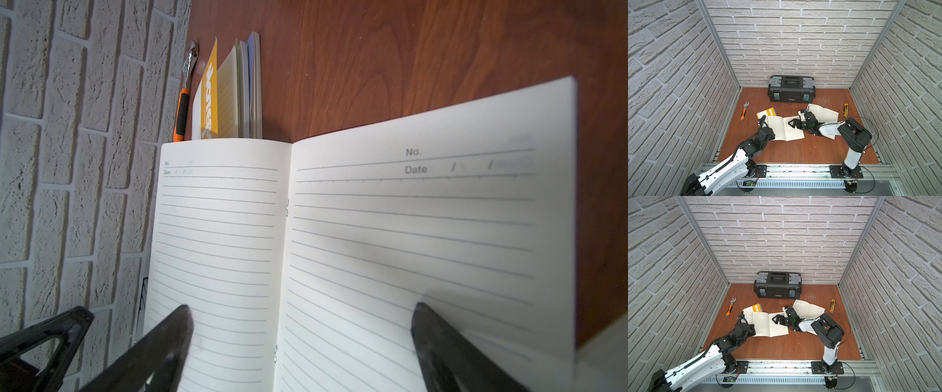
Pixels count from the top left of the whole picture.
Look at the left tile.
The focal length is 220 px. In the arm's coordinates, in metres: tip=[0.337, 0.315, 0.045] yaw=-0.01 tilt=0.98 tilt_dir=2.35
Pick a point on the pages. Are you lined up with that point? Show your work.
Pages: at (339, 237)
Going straight down, the gripper lands at: (352, 300)
Gap right in the image ≈ -0.007 m
Gap up in the image ≈ 0.032 m
Image right, in the arm's axes = (cos(yaw), sin(yaw)) = (cos(-0.01), sin(-0.01)) = (1.000, -0.010)
Image up, in the arm's axes = (-sin(yaw), cos(yaw)) = (0.010, 1.000)
Move = gap right × image right + gap up × image up = -0.007 × (1.000, -0.010) + 0.032 × (0.010, 1.000) = (-0.007, 0.032) m
New position = tip + move = (0.337, 0.315) + (-0.007, 0.032) = (0.330, 0.347) m
Distance to move = √((-0.007)² + 0.032²) = 0.033 m
Lined up (within 0.02 m)? 0.033 ≥ 0.02, so no
